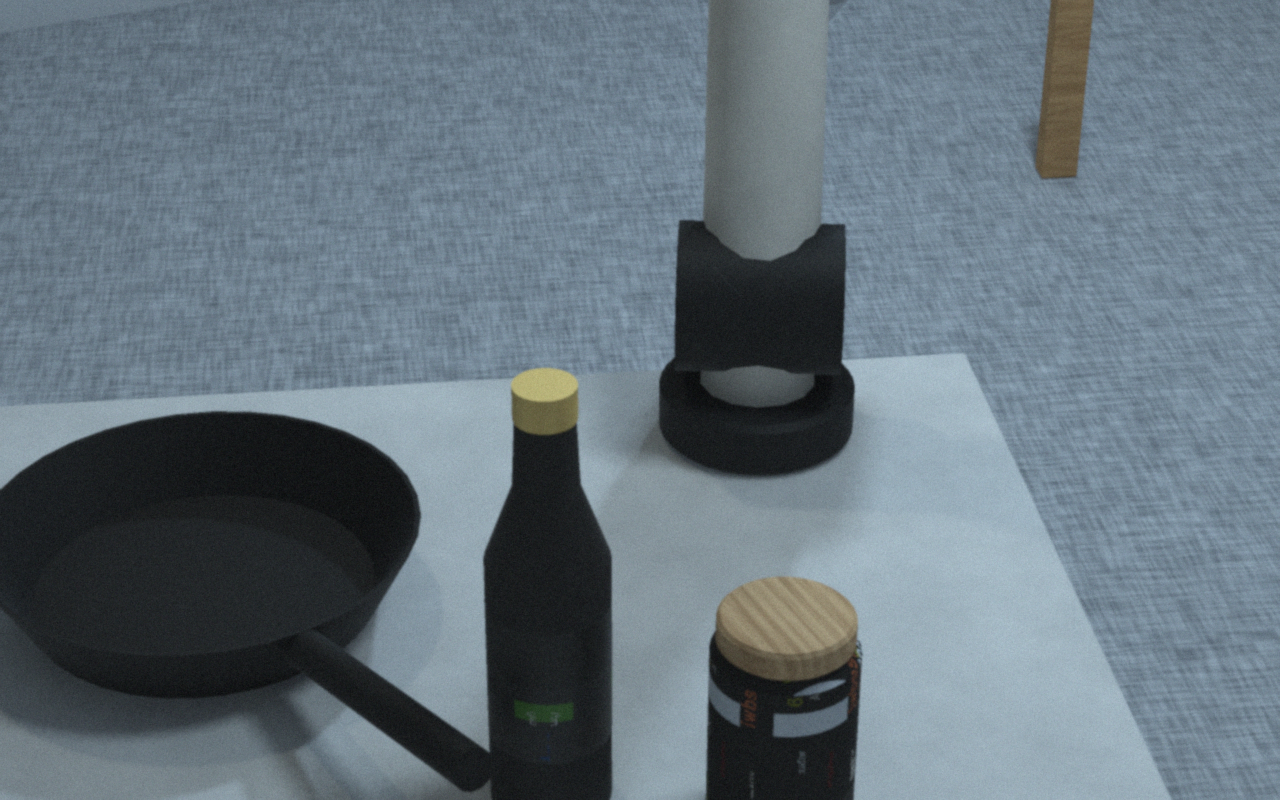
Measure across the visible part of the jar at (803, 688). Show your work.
Physical size ≈ 7.0 cm
Endpoints: (708, 687), (859, 690)
Apparent size = √((859 - 708)² + (690 - 687)²) = 151 px
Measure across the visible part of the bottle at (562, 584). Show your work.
Physical size ≈ 5.9 cm
Endpoints: (484, 584), (611, 584)
Apparent size = 611 - 484 = 127 px
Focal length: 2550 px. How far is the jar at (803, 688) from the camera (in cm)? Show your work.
Depth = focal length · physical size / apparent size = 2550 · 7.0 / 151 = 118.2 cm
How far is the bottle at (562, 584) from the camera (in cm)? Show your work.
Depth = focal length · physical size / apparent size = 2550 · 5.9 / 127 = 118.5 cm
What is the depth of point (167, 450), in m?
1.475
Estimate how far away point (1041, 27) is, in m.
4.164
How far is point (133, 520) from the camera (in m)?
1.457
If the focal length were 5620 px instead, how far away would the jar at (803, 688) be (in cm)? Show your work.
Depth = focal length · physical size / apparent size = 5620 · 7.0 / 151 = 260.5 cm
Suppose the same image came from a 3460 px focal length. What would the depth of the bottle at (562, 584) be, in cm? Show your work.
Depth = focal length · physical size / apparent size = 3460 · 5.9 / 127 = 160.7 cm
